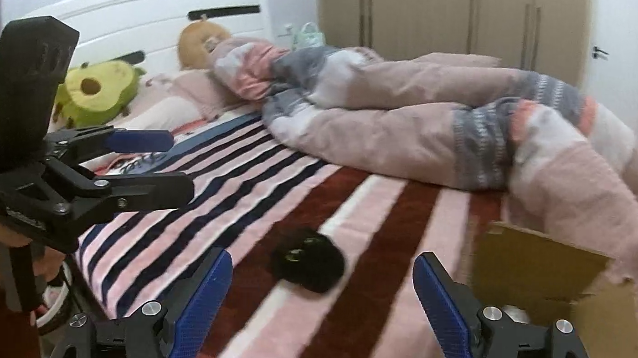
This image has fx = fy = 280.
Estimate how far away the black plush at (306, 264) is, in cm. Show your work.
Actual span: about 7.2 cm
Endpoints: (299, 285), (318, 233)
Span in the image = sqrt((318 - 299)^2 + (285 - 233)^2) = 55 px
Distance from the camera = focal length * actual span / span in the image = 280 * 7.2 / 55 = 36.7 cm
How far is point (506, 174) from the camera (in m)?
0.49
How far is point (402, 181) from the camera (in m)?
0.56
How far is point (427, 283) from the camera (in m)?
0.10
